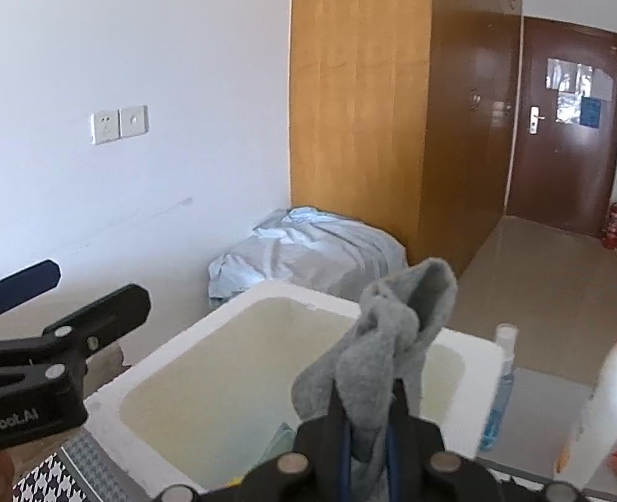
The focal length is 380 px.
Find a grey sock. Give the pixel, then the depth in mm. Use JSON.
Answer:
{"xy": [385, 341], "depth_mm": 94}

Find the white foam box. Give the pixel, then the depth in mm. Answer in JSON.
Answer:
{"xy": [218, 360], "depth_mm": 227}

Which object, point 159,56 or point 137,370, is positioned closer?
point 137,370

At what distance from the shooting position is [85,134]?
34.09 inches

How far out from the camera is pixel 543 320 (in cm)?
171.6

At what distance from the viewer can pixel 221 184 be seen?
1.322 meters

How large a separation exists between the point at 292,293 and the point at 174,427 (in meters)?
0.122

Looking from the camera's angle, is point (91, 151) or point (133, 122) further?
point (133, 122)

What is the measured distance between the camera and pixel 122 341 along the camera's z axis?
1098 mm

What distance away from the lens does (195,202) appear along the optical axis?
1244 mm

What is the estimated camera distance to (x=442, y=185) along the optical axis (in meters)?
1.481

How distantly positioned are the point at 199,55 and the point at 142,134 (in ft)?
1.070

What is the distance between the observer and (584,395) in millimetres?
328

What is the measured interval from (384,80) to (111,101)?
89.2 centimetres

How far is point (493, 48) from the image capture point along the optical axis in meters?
1.842

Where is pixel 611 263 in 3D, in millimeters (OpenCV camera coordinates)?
(2427, 38, 2337)

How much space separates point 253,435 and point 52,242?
2.971ft

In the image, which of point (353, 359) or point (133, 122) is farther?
point (133, 122)

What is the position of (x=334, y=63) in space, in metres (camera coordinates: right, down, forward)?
(0.076, -0.714, 1.314)
